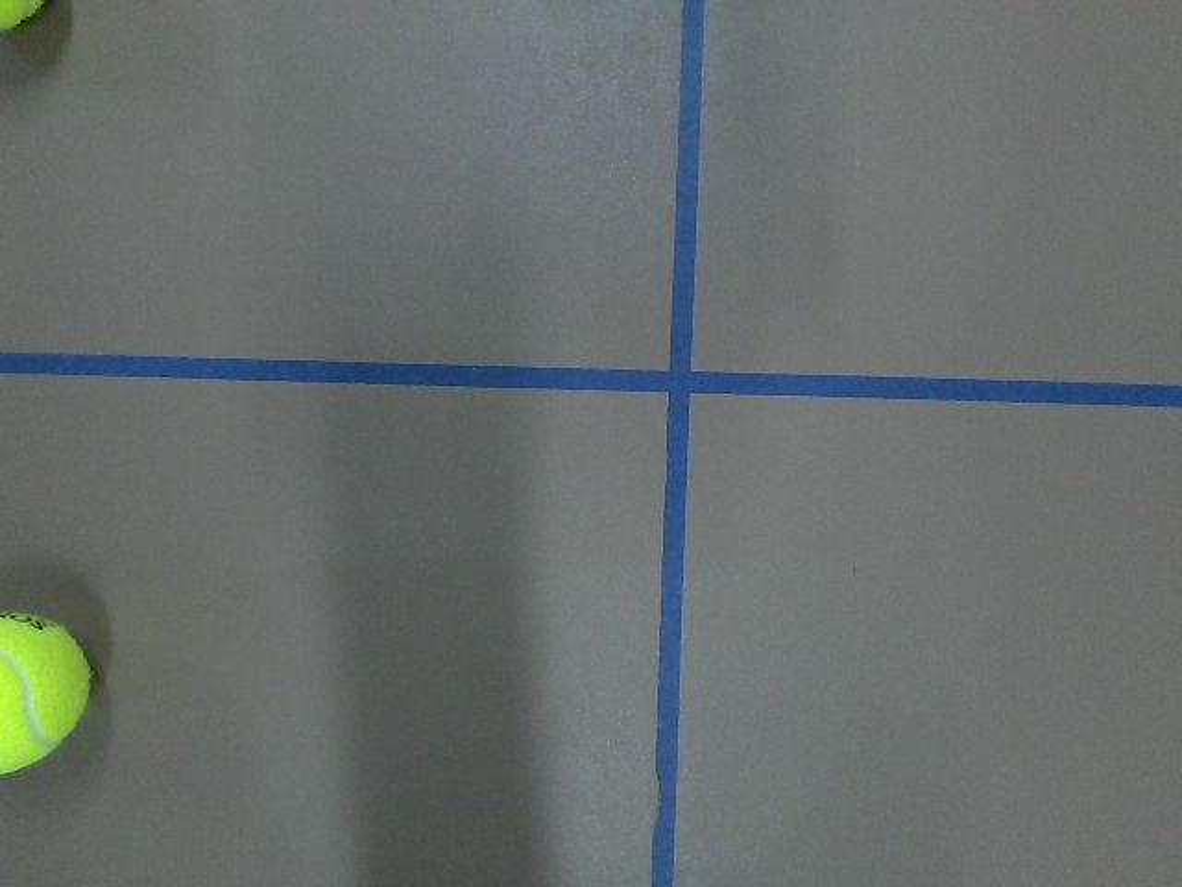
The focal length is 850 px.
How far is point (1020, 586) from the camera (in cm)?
39.4
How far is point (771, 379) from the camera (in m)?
0.397
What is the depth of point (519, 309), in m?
0.400
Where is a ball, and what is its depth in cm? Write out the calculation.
Pixel: (43, 664)
Edge pixels: (45, 619), (45, 754)
Apparent size = 754 − 619 = 135 px
True size ≈ 5.7 cm
Distance = focal length × true size / apparent size = 850 × 5.7 / 135 = 35.9 cm
